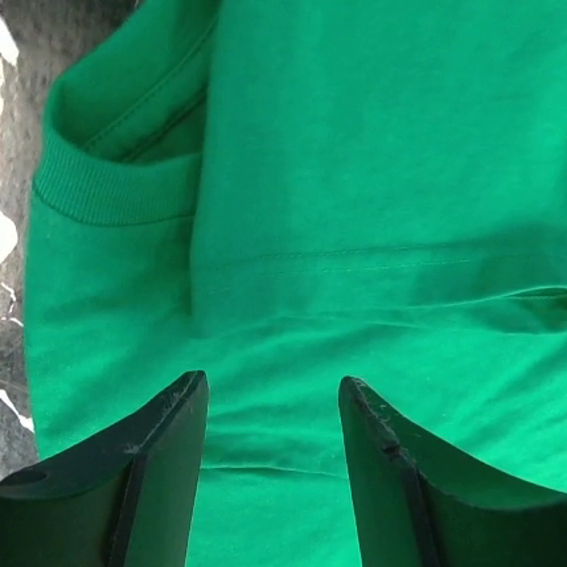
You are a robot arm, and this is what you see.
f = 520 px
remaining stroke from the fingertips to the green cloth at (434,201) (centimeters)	5.3
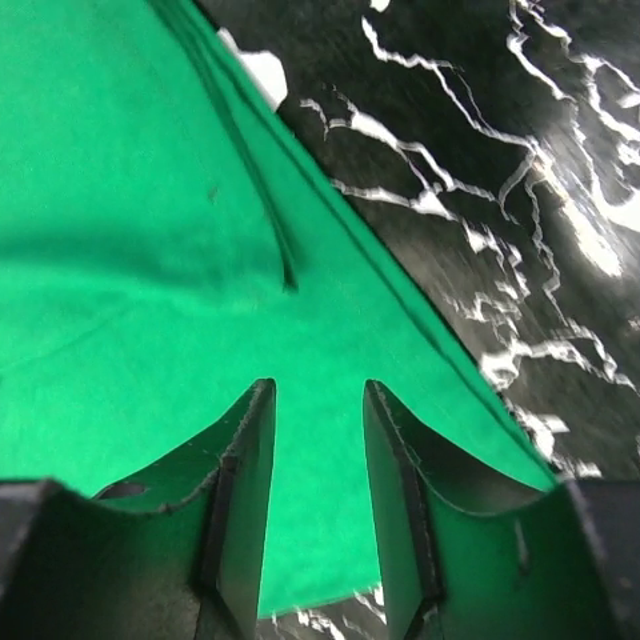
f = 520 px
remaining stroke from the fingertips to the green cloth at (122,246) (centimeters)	8.1
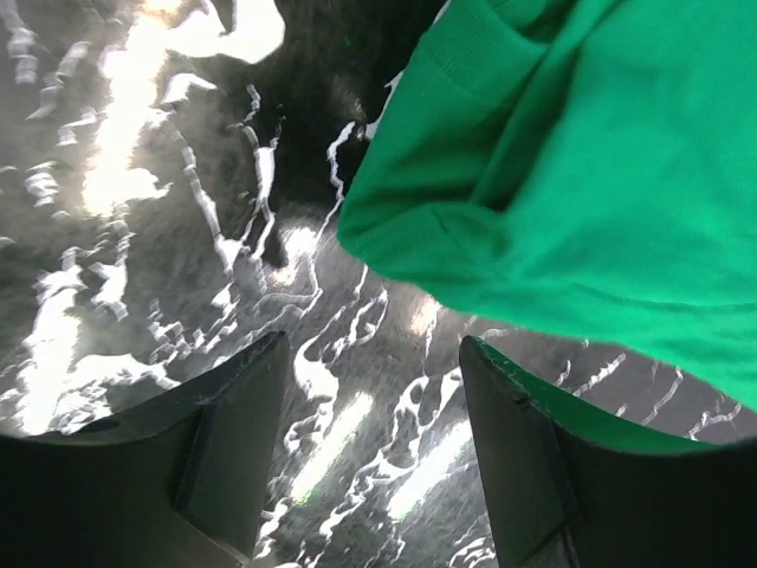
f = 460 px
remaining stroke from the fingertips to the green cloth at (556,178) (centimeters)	2.9
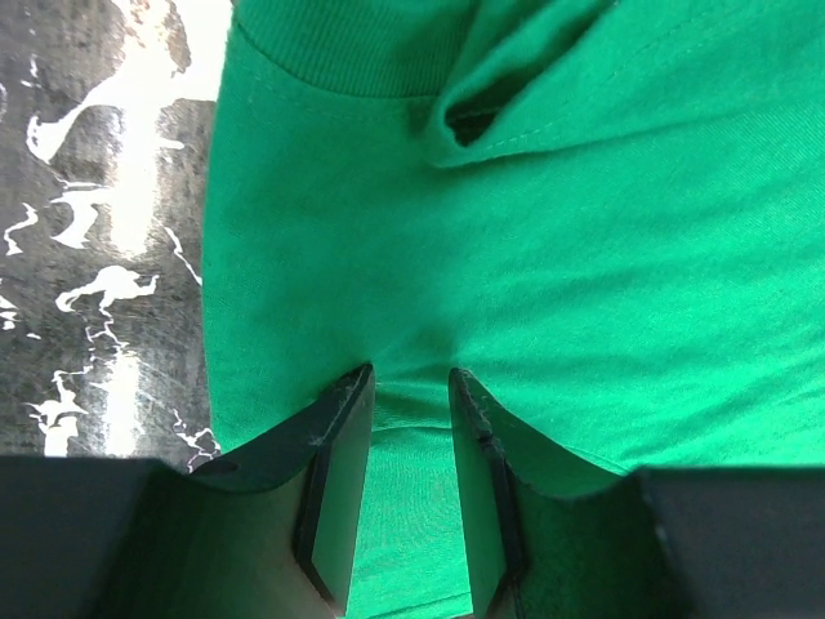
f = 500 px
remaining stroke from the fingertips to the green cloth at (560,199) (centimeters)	2.2
